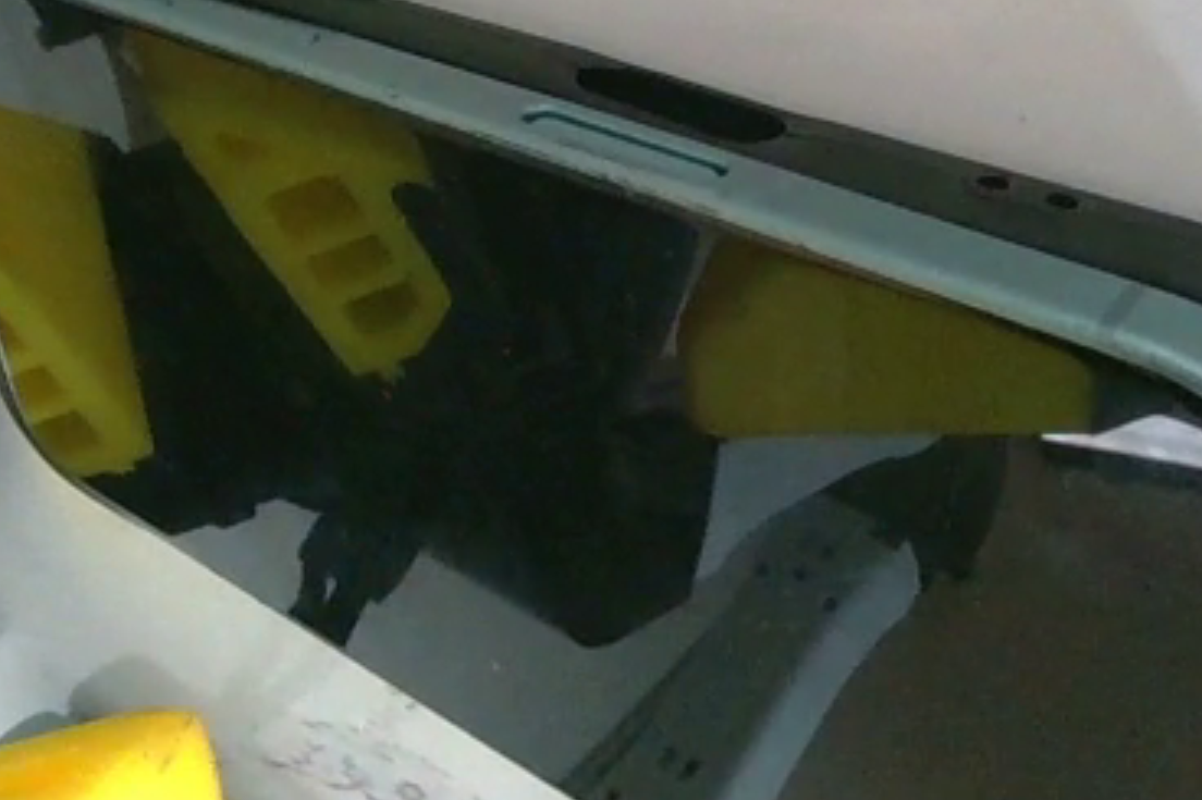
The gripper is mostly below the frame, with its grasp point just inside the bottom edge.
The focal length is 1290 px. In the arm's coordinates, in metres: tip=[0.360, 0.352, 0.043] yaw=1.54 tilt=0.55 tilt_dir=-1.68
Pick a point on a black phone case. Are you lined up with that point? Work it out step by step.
Black phone case: at (1197, 266)
Going straight down, the gripper lands at: (783, 704)
Gap right in the picture ~ 0.024 m
Gap up in the picture ~ 0.040 m
Picture right, in the arm's axes = (cos(yaw), sin(yaw)) = (cos(1.54), sin(1.54)) = (0.031, 1.000)
Picture up, in the arm's axes = (-sin(yaw), cos(yaw)) = (-1.000, 0.031)
Move = gap right * picture right + gap up * picture up = 0.024 * (0.031, 1.000) + 0.040 * (-1.000, 0.031) = (-0.039, 0.025) m
Target = tip + move = (0.360, 0.352) + (-0.039, 0.025) = (0.321, 0.377) m
Distance to move = sqrt((-0.039)**2 + 0.025**2) = 0.046 m
Lined up (within 0.02 m)? 0.046 >= 0.02, so no
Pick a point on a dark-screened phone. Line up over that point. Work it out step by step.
Dark-screened phone: at (641, 445)
Going straight down, the gripper lands at: (783, 704)
Gap right in the picture ~ -0.013 m
Gap up in the picture ~ 0.021 m
Picture right, in the arm's axes = (cos(yaw), sin(yaw)) = (cos(1.54), sin(1.54)) = (0.031, 1.000)
Picture up, in the arm's axes = (-sin(yaw), cos(yaw)) = (-1.000, 0.031)
Move = gap right * picture right + gap up * picture up = -0.013 * (0.031, 1.000) + 0.021 * (-1.000, 0.031) = (-0.021, -0.012) m
Target = tip + move = (0.360, 0.352) + (-0.021, -0.012) = (0.339, 0.340) m
Distance to move = sqrt((-0.021)**2 + (-0.012)**2) = 0.024 m
Lined up to begin with (within 0.02 m)? 0.024 >= 0.02, so no
